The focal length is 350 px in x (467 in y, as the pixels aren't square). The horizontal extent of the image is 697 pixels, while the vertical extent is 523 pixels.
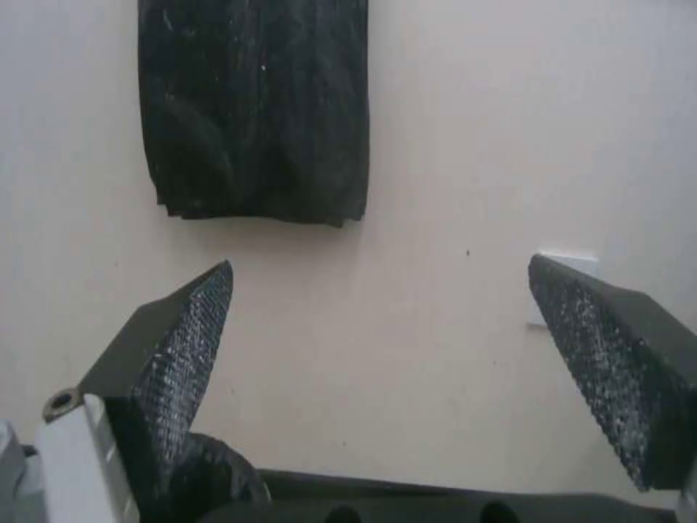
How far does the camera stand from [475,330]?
57.0cm

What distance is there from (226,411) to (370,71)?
1.607ft

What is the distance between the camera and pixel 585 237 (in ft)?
1.73

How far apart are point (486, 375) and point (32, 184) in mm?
757

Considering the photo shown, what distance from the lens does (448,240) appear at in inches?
21.08

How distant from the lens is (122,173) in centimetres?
53.4

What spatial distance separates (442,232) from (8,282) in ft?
2.35

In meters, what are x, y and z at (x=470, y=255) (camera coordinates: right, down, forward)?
(0.183, -0.007, 0.540)

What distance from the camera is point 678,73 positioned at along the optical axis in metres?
0.47

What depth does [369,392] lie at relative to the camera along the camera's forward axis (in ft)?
1.99

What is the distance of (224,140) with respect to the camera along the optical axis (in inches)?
18.40

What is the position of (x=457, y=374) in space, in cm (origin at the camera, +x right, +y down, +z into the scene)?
(17.8, 14.2, 59.1)

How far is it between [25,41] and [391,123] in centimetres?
52.0

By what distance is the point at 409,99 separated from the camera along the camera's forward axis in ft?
1.60

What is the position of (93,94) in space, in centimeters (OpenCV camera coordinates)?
(-37.2, -18.1, 50.5)

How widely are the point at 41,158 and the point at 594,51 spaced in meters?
0.80

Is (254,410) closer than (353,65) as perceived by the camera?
No

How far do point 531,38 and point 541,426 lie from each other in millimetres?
469

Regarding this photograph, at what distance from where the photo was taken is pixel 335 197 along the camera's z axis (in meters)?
0.48
